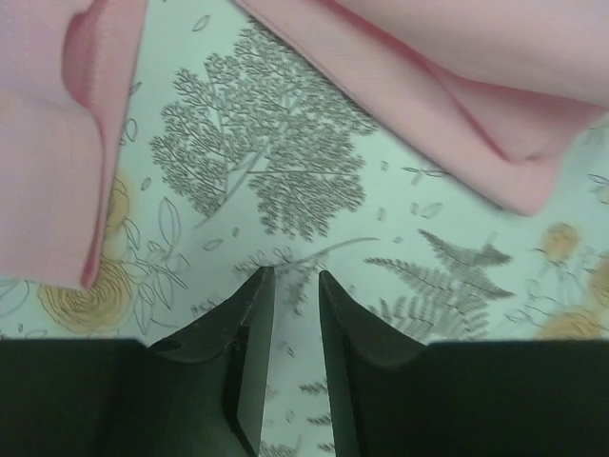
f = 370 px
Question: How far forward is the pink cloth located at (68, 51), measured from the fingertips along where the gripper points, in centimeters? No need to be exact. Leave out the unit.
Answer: 6

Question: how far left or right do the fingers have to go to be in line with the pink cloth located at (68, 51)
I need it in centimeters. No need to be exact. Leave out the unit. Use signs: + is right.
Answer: -9

